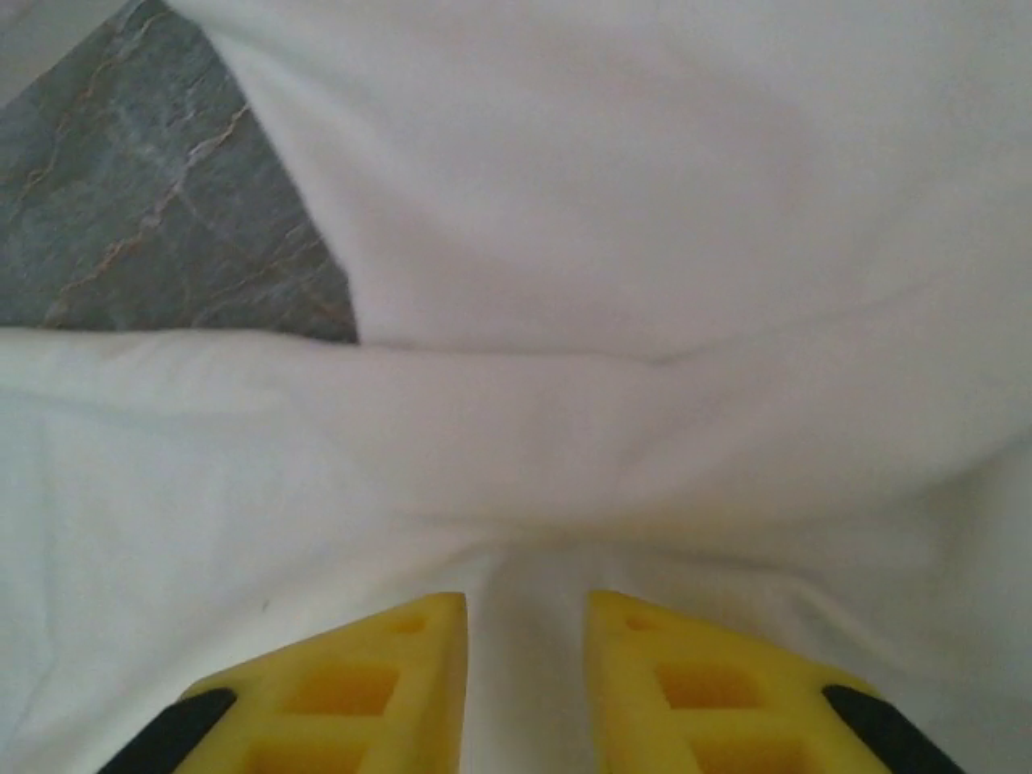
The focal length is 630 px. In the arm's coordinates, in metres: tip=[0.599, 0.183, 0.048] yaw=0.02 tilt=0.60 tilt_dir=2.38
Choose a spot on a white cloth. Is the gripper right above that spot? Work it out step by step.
White cloth: at (707, 242)
Where the gripper would land: (568, 582)
Offset right in the image ≈ 0.023 m
Offset up in the image ≈ 0.056 m
Image right, in the arm's axes = (cos(yaw), sin(yaw)) = (cos(0.02), sin(0.02)) = (1.000, 0.020)
Image up, in the arm's axes = (-sin(yaw), cos(yaw)) = (-0.020, 1.000)
Move = offset right * image right + offset up * image up = 0.023 * (1.000, 0.020) + 0.056 * (-0.020, 1.000) = (0.022, 0.056) m
New position = tip + move = (0.599, 0.183) + (0.022, 0.056) = (0.621, 0.239) m
Distance to move = sqrt(0.022^2 + 0.056^2) = 0.060 m
Lined up (within 0.02 m)? 0.060 >= 0.02, so no
